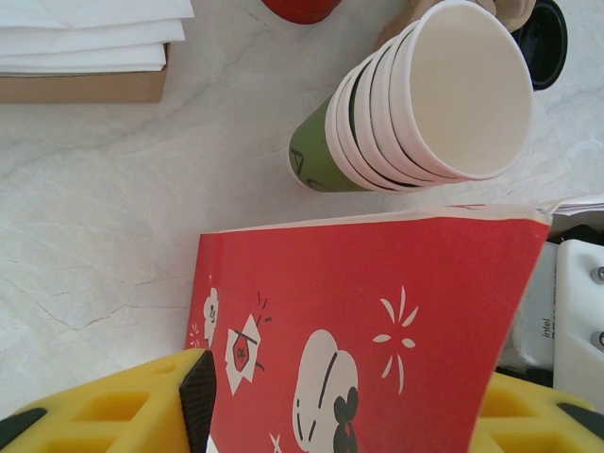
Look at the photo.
Depth check: is the loose black lid at x=543, y=38 in front of point x=54, y=193 from the camera's point of view? Write 1 for yes and 0 for no.
0
How far back from the lens is point x=308, y=57?
33.6 centimeters
How far from point x=470, y=38 is the loose black lid at x=543, y=38?
29.1 centimeters
How far back is point x=470, y=38 relative to point x=102, y=401, as seen by the camera?
12.4 centimeters
Can you tell how far point x=242, y=54 is from the camera?
31.1 centimeters
What depth does the camera see point x=107, y=201 at?
26.7 centimeters
Point x=426, y=38 and point x=54, y=193: distance?
25.3 centimeters
If you stretched a string from point x=107, y=201 straight to point x=308, y=57, how long would it be?
21.2 centimeters
